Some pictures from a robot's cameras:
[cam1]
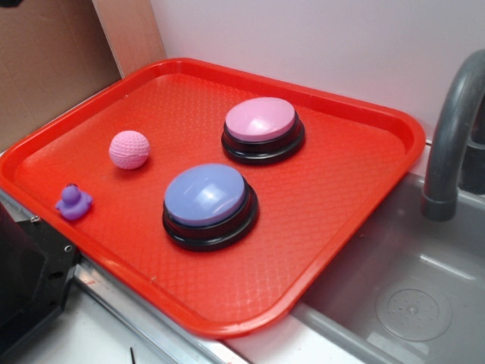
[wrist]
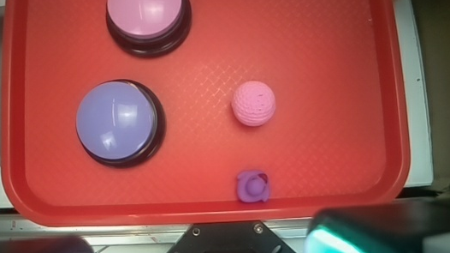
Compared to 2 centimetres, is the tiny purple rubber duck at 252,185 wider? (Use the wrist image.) Yes.
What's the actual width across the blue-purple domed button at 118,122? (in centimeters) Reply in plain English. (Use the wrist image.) From the image, the width of the blue-purple domed button at 118,122 is estimated at 7.6 centimetres.
